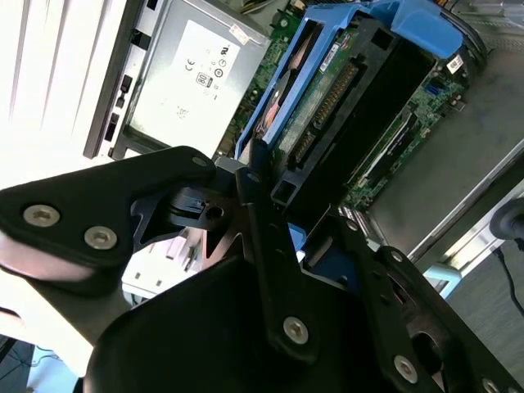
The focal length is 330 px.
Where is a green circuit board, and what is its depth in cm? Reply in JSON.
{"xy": [437, 96], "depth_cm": 40.5}
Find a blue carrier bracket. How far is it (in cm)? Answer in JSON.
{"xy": [415, 20], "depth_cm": 10.6}
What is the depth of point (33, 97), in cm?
41.8
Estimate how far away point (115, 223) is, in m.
0.073
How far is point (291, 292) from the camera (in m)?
0.074
